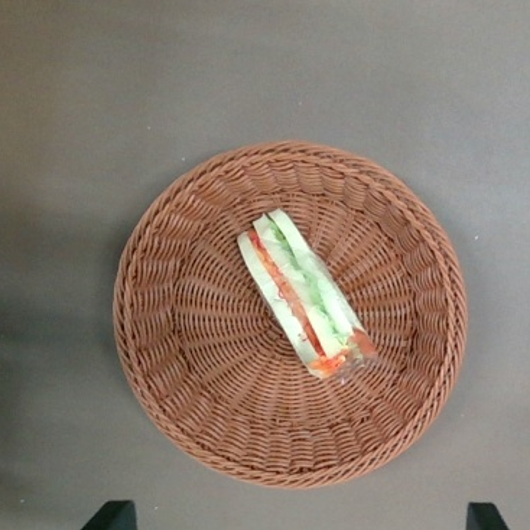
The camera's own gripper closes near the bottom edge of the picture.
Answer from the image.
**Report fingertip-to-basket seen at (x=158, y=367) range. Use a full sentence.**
The distance from the fingertips to the basket is 0.370 meters.

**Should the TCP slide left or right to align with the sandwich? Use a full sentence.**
To reach the sandwich, the hand has to go left.

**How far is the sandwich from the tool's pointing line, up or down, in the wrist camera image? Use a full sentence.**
In the gripper's frame, the sandwich sits relative to its pointing line, up or down, at 0.035 meters up.

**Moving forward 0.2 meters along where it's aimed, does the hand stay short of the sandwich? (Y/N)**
Y

